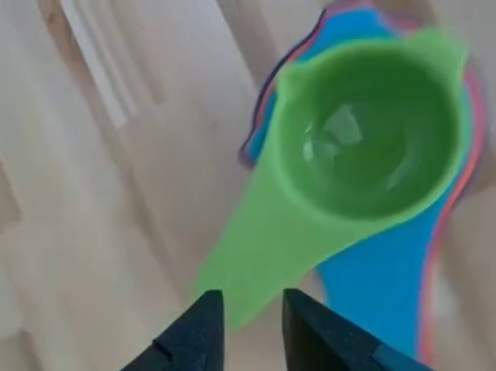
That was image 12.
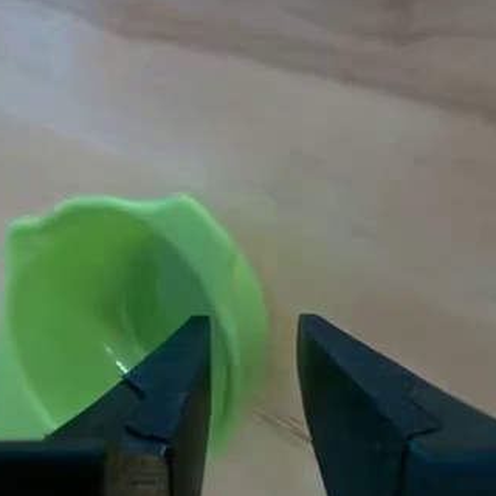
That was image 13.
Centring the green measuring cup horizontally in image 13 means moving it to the right.
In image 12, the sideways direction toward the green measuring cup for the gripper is right.
